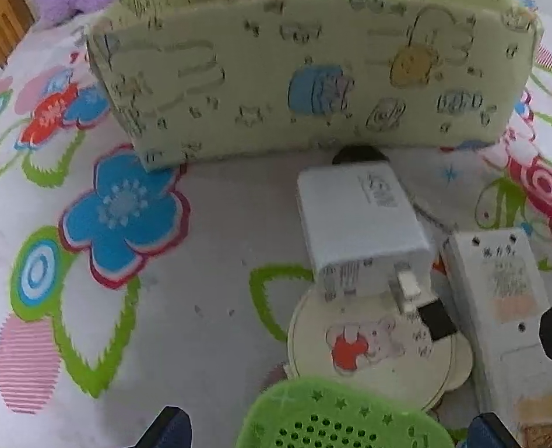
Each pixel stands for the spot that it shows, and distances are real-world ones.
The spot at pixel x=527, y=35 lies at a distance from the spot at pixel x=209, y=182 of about 6.9 inches.
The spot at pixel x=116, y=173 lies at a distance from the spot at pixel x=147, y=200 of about 1.4 inches.
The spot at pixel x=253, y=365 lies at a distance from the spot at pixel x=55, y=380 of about 4.3 inches.
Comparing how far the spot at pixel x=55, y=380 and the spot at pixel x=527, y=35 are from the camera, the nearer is the spot at pixel x=527, y=35.
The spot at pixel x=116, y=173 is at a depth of 8.1 inches.
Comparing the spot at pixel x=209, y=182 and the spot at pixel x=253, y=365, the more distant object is the spot at pixel x=209, y=182.
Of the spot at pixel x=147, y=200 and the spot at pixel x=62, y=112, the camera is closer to the spot at pixel x=147, y=200.
